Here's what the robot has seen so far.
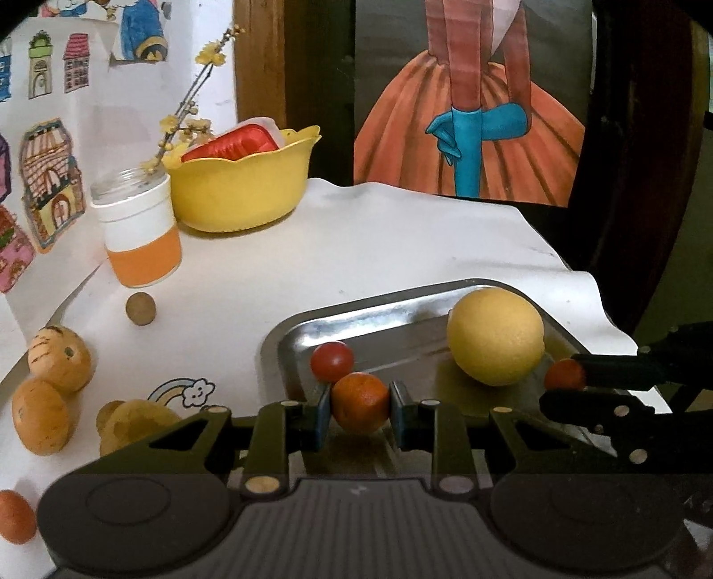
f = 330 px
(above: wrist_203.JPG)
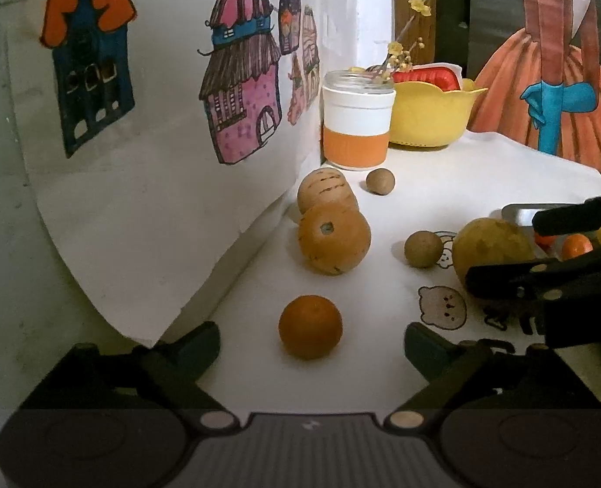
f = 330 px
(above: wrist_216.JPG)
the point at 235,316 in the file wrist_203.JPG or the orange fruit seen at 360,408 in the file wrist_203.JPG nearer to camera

orange fruit seen at 360,408 in the file wrist_203.JPG

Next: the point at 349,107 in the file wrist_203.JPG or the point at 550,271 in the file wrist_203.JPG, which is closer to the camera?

point at 550,271 in the file wrist_203.JPG

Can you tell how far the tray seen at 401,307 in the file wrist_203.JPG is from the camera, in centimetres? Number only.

23.7

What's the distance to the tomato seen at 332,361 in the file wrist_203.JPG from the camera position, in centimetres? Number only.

18.5

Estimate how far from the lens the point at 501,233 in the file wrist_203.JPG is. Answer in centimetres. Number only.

37.9

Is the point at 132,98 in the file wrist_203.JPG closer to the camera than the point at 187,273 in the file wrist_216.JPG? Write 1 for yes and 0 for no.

0

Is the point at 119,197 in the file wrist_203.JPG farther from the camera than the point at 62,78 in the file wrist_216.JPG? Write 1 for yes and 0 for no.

1

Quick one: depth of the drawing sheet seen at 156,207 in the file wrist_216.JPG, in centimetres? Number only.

12.5

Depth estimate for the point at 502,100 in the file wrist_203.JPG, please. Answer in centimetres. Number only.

59.2

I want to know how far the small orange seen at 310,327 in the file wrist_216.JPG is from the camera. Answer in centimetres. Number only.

15.2

